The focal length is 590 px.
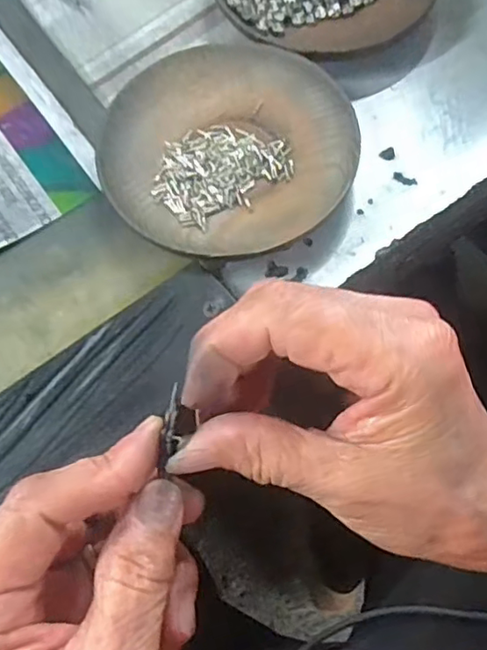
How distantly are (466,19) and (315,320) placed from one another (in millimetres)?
255

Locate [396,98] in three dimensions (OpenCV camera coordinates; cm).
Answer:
(7.8, -11.1, 31.3)

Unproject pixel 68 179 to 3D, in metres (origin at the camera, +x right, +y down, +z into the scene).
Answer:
(-0.082, -0.066, 0.300)

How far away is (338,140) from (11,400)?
18.3cm

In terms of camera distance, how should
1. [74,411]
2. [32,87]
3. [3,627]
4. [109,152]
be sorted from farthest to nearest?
[32,87] > [109,152] > [74,411] > [3,627]

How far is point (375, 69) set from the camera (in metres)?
0.32

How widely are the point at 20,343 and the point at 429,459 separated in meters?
0.18

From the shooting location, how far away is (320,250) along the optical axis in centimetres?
27.6

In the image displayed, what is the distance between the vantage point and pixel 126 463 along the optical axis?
16.6 centimetres

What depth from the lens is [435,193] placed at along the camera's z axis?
0.28m

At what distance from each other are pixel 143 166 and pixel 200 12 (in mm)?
109

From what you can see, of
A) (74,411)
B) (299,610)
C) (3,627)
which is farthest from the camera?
(299,610)

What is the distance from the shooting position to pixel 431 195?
284 mm

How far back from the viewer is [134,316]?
25.4 cm

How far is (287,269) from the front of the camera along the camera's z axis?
0.27 m

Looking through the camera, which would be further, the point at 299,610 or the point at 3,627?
the point at 299,610

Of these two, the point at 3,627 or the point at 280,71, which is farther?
the point at 280,71

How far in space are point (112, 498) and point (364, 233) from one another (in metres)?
0.17

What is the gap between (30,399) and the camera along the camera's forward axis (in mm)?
244

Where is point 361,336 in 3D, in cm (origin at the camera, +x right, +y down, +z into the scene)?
(3.1, 0.4, 15.3)

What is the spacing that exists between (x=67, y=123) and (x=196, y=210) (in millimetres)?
85

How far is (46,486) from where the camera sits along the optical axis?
0.524 feet

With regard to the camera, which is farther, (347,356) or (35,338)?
(35,338)
